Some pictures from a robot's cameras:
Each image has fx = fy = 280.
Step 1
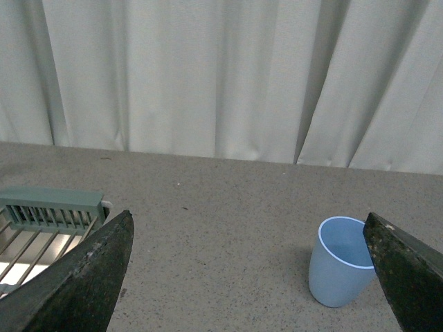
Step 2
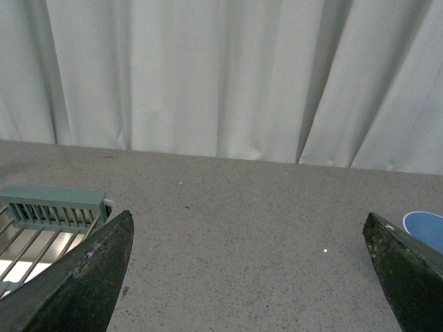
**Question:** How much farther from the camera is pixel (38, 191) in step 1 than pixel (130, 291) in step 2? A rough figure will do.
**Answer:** 12 cm

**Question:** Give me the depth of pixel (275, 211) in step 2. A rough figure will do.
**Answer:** 51 cm

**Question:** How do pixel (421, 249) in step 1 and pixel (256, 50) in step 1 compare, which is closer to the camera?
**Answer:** Pixel (421, 249) in step 1

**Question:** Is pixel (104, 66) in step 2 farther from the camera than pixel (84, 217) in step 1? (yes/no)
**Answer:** Yes

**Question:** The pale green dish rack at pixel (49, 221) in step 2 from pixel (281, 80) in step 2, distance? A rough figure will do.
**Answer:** 50 cm

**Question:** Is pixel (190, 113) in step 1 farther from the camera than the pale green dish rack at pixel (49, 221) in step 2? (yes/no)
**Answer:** Yes

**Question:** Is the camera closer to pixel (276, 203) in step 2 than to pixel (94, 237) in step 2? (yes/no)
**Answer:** No

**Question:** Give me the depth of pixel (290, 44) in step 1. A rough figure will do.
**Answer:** 51 cm

